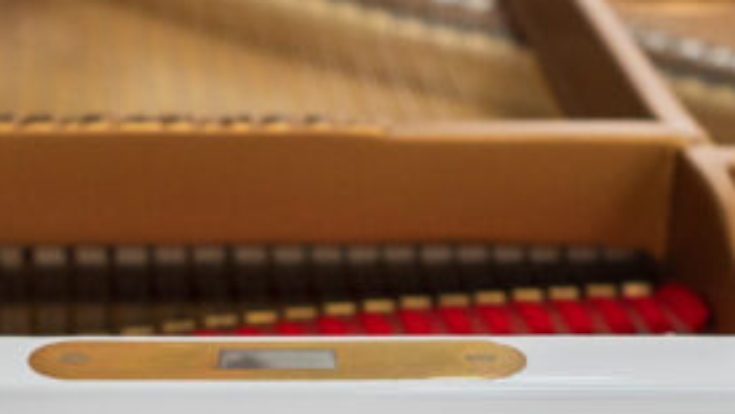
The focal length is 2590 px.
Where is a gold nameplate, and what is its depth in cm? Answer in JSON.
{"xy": [279, 361], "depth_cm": 104.2}
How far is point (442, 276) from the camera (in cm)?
140.3
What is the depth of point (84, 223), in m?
1.33
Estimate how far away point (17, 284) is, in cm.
140.6
